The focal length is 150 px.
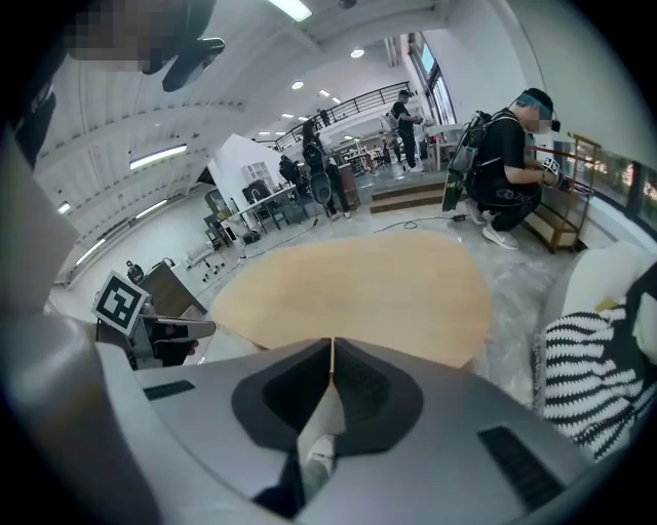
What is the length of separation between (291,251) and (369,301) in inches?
20.44

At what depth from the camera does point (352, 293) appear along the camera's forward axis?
14.57 inches

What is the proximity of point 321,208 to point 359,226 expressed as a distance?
58.16 inches

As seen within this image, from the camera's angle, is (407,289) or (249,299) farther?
(249,299)

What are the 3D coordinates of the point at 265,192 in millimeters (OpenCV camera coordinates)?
(-1781, -1937, 3801)

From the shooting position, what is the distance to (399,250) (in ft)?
1.45

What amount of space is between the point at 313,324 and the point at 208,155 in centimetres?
523.6

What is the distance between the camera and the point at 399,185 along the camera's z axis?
2178mm

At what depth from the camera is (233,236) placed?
3995mm

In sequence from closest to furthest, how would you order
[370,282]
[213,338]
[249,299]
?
[370,282]
[249,299]
[213,338]

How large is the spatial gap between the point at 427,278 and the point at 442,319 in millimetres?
111

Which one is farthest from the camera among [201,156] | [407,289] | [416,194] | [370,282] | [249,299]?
[201,156]

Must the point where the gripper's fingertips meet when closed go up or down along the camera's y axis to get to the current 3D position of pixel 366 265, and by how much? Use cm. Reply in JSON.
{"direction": "up", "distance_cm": 4.9}

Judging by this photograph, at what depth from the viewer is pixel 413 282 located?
327 mm

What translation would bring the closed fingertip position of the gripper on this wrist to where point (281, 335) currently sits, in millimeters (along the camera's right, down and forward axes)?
(-108, 115, 227)

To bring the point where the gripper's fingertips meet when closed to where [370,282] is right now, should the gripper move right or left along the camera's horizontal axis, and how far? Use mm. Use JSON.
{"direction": "right", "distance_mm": 104}

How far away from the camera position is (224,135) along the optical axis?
2.60 m

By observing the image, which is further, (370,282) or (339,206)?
(339,206)

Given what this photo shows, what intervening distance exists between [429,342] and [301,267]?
1.531ft

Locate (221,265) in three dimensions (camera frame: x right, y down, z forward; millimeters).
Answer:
(-2415, 29, 2998)

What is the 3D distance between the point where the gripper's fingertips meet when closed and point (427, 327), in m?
0.22

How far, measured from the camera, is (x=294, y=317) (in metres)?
0.37

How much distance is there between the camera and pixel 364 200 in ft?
8.82

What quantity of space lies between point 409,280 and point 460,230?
1277 millimetres

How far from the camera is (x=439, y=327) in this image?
223mm

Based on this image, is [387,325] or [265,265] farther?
[265,265]

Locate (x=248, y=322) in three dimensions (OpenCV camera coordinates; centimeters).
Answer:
(-24.2, 17.3, 41.0)
